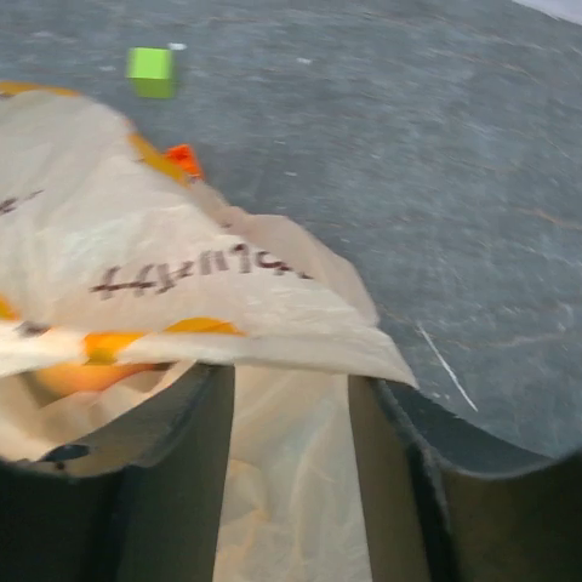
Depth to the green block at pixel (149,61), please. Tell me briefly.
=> Estimated at 36.6 centimetres.
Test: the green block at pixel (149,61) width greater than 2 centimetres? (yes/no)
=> yes
